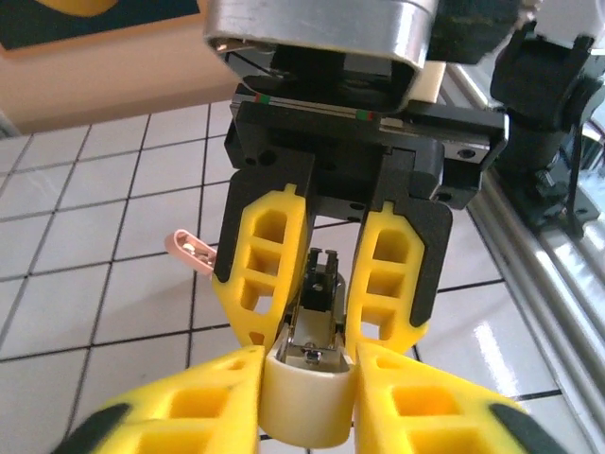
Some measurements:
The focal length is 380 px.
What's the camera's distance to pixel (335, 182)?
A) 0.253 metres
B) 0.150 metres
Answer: B
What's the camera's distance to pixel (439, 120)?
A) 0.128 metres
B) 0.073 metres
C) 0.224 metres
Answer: A
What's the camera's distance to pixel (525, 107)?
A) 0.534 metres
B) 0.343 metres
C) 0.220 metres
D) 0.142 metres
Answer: B
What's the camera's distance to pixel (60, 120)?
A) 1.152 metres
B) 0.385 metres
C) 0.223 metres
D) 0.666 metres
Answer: D
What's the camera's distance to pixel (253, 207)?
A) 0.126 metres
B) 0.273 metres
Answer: A
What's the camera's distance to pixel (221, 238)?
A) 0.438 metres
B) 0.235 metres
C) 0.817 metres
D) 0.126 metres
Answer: D
